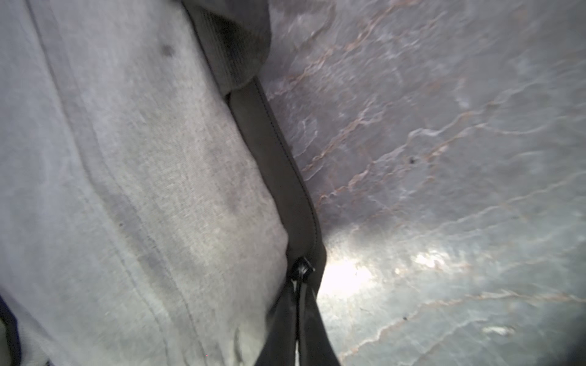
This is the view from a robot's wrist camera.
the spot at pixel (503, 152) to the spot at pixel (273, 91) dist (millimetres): 111
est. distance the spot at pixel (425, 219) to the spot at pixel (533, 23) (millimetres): 84
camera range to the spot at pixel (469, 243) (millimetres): 100
